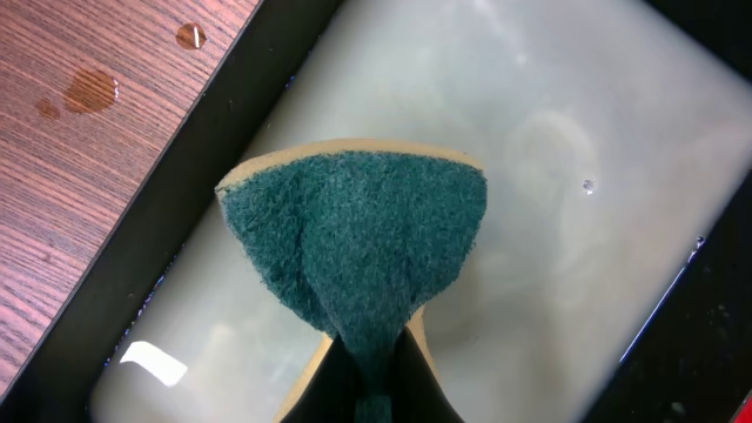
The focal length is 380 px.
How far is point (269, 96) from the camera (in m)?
0.14
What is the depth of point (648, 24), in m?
0.15
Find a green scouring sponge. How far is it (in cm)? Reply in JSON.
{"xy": [354, 212], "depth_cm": 7.5}
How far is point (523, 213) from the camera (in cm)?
15.0
